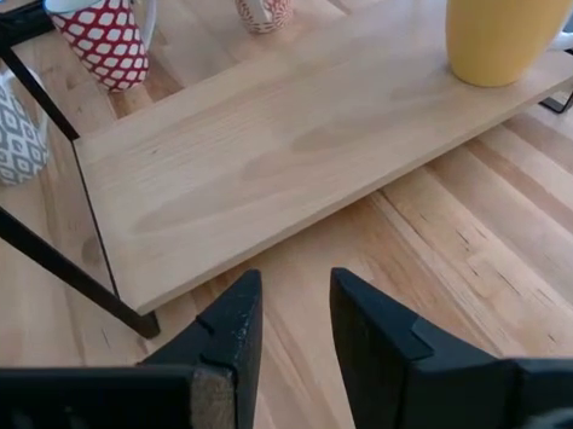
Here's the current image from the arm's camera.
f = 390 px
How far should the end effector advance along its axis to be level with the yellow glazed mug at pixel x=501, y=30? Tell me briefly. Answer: 7.9 inches forward.
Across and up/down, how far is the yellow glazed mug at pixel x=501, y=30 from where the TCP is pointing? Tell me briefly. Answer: Move the gripper 6.1 inches right and 3.2 inches up.
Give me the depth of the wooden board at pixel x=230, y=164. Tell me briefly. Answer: Maybe 12.5 inches.
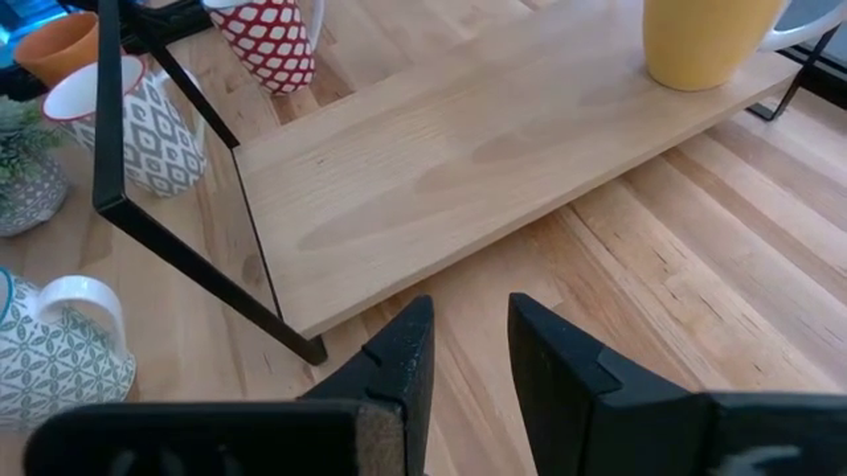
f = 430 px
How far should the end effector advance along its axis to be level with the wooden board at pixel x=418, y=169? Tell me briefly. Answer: 8.6 inches forward.
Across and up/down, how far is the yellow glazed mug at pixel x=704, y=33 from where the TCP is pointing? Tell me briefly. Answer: Move the gripper 6.3 inches right and 3.2 inches up.
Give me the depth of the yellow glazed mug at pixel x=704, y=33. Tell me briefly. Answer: Maybe 10.6 inches.
